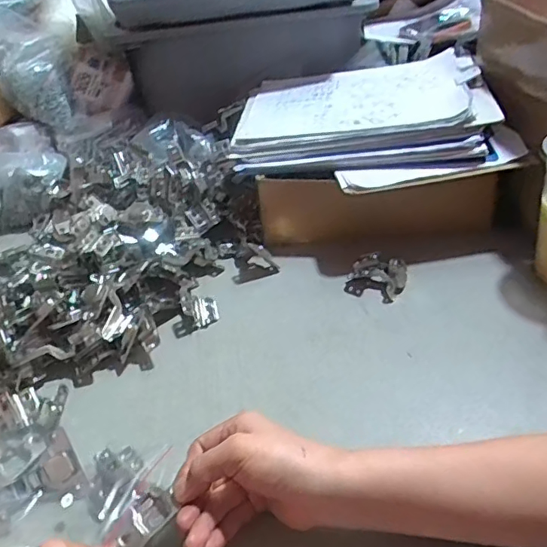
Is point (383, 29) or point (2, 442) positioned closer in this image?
point (2, 442)

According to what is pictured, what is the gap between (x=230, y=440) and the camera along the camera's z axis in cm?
38.8

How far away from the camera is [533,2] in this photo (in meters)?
0.86

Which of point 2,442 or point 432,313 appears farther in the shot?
point 432,313

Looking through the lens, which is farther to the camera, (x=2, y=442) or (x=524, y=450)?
(x=2, y=442)

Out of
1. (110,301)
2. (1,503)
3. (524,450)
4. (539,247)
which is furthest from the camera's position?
(539,247)

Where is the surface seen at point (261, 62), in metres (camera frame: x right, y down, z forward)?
(-0.019, -0.340, 0.878)

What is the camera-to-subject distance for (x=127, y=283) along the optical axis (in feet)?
1.96

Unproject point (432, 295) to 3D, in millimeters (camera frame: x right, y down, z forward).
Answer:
(181, 25, 622)

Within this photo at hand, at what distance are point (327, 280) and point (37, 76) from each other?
52.8 centimetres

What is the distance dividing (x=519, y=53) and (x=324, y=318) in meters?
0.40

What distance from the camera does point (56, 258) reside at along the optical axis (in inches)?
25.08

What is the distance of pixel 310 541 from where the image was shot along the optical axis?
0.45 metres

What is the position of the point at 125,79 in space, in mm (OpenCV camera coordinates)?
(-232, -304, 857)

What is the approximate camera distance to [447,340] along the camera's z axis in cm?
56.2

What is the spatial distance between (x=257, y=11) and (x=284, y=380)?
570 mm

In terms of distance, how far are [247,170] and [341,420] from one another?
0.33 metres

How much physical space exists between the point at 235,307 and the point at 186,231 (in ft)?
0.46

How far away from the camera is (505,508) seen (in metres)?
0.35

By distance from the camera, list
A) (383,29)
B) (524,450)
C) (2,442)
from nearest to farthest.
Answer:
(524,450) < (2,442) < (383,29)

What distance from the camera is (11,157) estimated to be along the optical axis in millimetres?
791

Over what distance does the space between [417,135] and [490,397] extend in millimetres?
315

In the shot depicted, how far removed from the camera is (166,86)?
89.9 cm
